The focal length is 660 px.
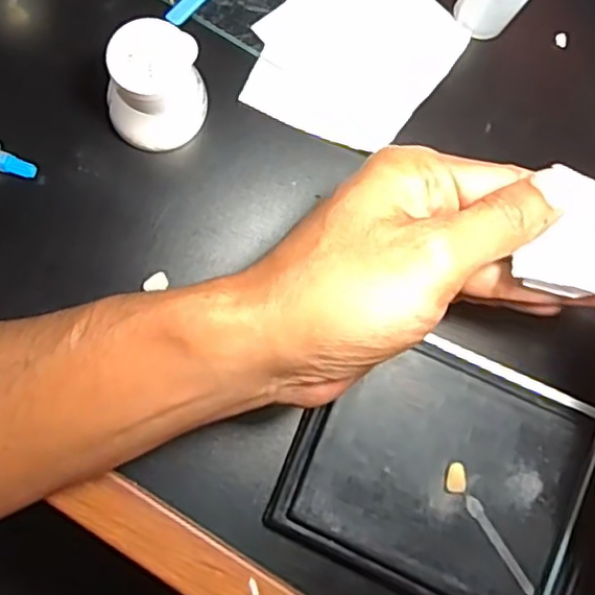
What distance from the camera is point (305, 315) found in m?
0.22

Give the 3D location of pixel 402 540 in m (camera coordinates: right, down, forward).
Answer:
(0.042, 0.095, 0.312)

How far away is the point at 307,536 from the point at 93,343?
0.14 m

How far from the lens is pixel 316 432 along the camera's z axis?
0.32 metres

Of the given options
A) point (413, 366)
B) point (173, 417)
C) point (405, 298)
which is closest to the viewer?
point (405, 298)

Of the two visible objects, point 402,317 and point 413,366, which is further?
point 413,366

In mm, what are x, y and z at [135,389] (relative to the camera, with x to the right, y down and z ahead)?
(-56, 29, 240)

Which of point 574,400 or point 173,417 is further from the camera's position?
point 574,400

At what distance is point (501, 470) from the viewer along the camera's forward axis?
12.50 inches

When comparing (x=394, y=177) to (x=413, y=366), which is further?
(x=413, y=366)

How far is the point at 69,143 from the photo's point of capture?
32.8cm

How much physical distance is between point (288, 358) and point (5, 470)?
109mm

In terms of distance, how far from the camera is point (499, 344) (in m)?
0.34

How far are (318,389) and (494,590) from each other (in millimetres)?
127

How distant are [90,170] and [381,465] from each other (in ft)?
0.63

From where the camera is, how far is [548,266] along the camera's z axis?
258mm

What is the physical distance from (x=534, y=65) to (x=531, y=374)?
166 millimetres

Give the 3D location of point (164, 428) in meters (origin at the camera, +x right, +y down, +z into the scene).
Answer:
(-0.048, 0.044, 0.254)

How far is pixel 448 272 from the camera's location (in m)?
0.22

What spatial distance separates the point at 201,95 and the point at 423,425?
0.18 meters

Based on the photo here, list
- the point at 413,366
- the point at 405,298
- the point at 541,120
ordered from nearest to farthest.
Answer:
the point at 405,298 → the point at 413,366 → the point at 541,120

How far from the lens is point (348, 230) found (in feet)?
0.75

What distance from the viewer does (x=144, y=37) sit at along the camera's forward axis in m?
0.27
